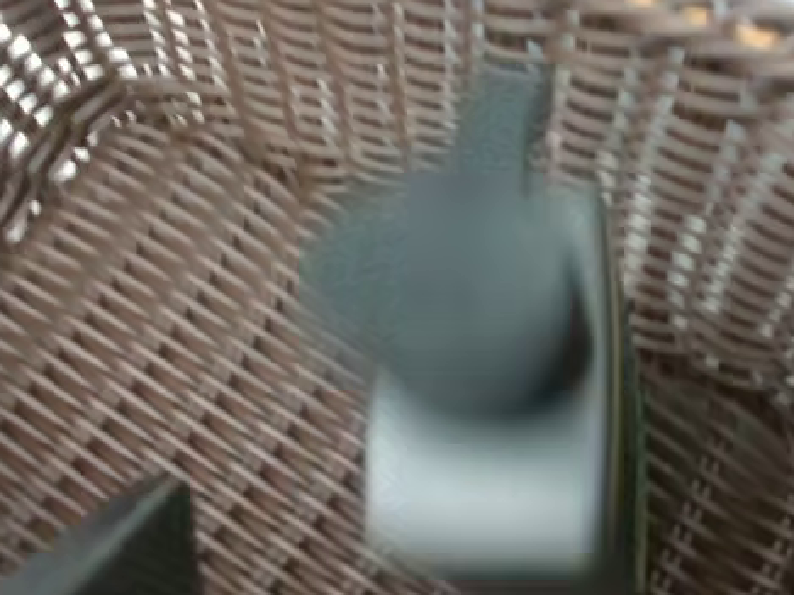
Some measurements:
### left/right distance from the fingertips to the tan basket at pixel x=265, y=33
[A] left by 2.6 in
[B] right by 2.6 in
A

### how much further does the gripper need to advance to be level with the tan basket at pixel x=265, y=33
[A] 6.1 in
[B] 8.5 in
A

